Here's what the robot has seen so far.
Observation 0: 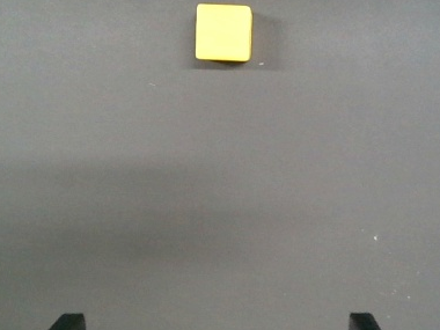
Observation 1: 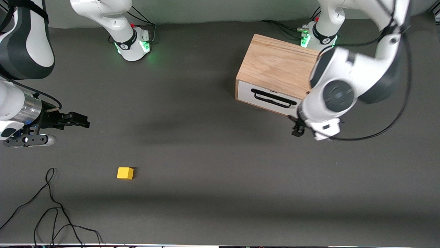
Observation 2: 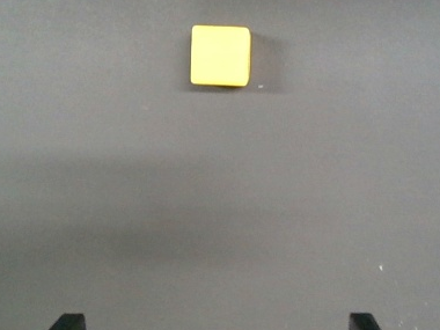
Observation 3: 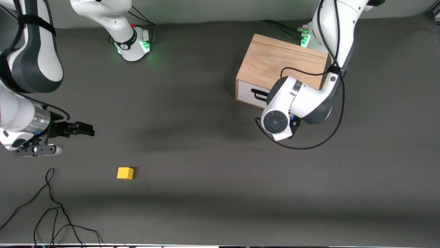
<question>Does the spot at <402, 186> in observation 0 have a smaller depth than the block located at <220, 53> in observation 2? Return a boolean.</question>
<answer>false</answer>
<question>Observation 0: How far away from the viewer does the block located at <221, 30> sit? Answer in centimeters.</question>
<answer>roughly 41.8cm</answer>
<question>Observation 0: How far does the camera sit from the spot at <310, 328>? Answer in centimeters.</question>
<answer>roughly 53.6cm</answer>
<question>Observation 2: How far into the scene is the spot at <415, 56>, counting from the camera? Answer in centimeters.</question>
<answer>roughly 42.3cm</answer>
